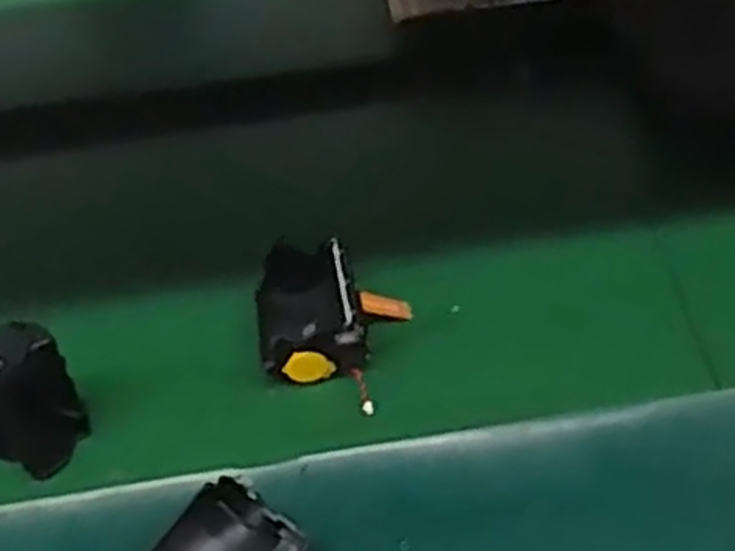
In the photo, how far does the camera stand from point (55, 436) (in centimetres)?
49.9

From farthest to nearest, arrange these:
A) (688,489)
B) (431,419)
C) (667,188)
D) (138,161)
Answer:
(138,161) → (667,188) → (431,419) → (688,489)

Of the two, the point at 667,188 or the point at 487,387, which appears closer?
the point at 487,387

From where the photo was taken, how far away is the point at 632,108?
0.639m

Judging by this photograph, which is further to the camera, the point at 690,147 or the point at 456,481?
the point at 690,147

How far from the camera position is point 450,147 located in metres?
0.666

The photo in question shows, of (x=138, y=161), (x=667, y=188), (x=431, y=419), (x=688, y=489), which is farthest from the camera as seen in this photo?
(x=138, y=161)

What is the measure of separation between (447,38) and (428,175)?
0.102 m

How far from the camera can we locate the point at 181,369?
20.36 inches

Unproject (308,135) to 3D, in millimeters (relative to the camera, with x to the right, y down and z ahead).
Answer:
(-41, -98, 685)

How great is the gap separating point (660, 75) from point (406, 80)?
17.5 centimetres

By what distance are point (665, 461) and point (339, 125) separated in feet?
1.156

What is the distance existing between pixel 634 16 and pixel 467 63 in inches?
4.75

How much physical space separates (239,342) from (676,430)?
224 mm

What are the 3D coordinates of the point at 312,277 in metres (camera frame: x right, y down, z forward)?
(-0.028, 0.000, 0.531)

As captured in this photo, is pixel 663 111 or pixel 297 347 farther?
pixel 663 111

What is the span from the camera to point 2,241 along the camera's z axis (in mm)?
682

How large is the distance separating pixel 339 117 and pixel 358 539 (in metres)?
0.341

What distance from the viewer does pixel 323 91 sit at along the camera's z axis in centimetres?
68.8

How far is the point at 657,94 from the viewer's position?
64.0 centimetres

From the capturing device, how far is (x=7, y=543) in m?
0.436

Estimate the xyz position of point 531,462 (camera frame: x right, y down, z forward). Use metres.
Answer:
(0.073, 0.082, 0.433)

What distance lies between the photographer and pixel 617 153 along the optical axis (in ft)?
2.071
